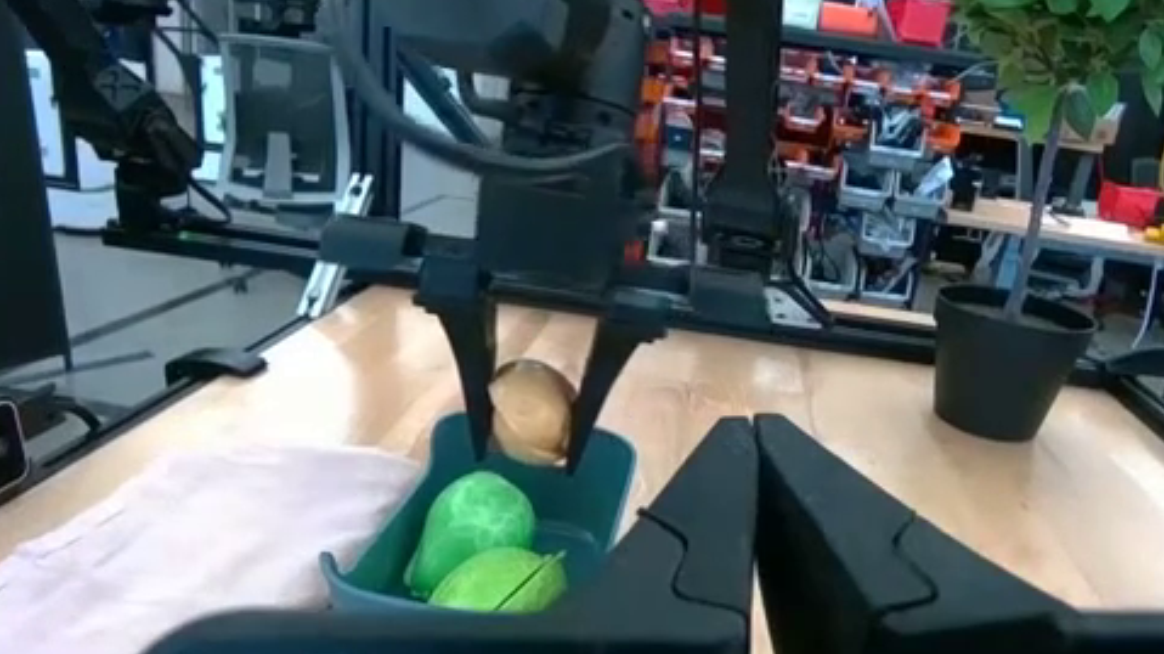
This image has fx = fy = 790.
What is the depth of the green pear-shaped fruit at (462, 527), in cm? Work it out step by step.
Real size ≈ 5.2 cm
Endpoints: (416, 550), (525, 497)
Size in pixels = √((525 − 416)² + (550 − 497)²) = 121 px
Distance = focal length × real size / size in pixels = 790 × 5.2 / 121 = 34.0 cm
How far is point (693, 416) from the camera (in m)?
0.568
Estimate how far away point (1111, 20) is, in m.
0.453
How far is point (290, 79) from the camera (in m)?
2.957
